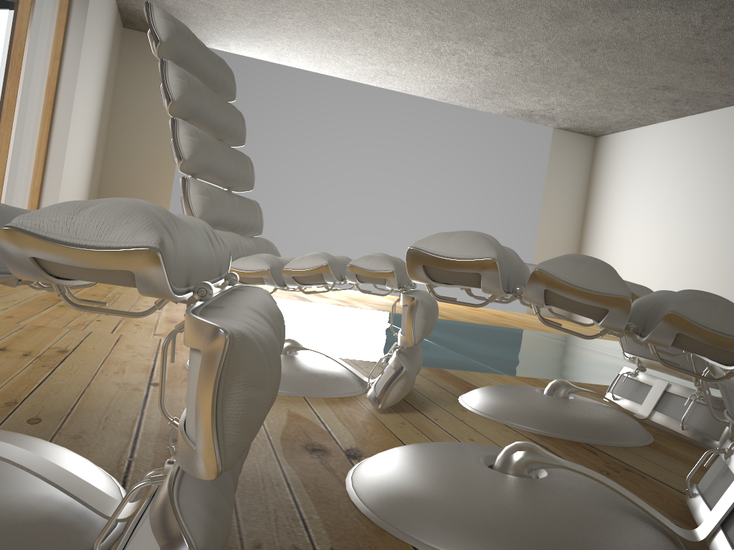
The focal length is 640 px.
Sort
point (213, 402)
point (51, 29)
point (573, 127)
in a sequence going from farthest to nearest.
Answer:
point (573, 127)
point (51, 29)
point (213, 402)

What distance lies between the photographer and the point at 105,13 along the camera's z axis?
551cm

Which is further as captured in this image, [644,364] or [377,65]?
[377,65]

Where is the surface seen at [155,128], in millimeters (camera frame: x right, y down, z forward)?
(-2297, -1383, 6892)

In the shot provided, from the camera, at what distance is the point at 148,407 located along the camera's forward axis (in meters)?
1.33

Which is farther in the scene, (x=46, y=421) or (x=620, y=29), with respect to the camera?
(x=620, y=29)

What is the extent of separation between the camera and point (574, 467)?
1027 mm

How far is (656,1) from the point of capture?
4.40 m

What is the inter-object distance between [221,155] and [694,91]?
5697 mm

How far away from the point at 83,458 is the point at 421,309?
2.83ft

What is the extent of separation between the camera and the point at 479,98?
7.43 metres

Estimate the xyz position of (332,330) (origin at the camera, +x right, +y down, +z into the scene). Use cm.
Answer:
(-17, 37, 318)

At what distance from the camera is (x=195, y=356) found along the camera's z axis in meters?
0.54

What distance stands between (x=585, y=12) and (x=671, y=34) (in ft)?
2.46

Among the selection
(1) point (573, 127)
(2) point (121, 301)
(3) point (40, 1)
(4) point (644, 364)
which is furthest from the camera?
(1) point (573, 127)

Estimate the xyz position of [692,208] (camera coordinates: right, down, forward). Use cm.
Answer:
(342, -50, 666)

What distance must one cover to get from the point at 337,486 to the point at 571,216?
7.90 m

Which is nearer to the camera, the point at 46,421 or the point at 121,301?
the point at 46,421

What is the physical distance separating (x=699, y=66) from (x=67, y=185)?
17.5ft

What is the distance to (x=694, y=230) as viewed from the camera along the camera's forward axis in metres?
6.60

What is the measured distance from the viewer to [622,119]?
7.41 meters

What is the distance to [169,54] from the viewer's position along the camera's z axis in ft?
5.72

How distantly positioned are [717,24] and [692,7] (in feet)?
1.17
